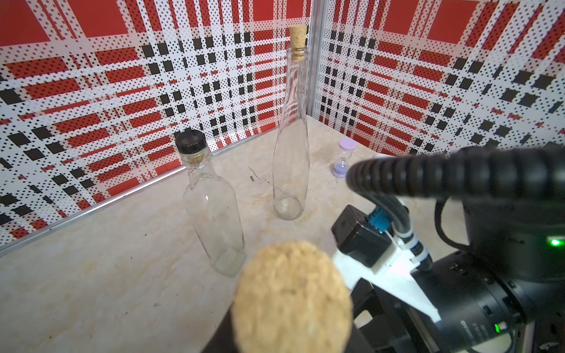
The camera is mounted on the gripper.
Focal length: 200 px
the point at (72,143)/the point at (389,299) farther from lens = The point at (72,143).
proximity winner the point at (216,190) vs the point at (141,293) = The point at (216,190).
the point at (407,304) vs the point at (112,75) closest = The point at (407,304).
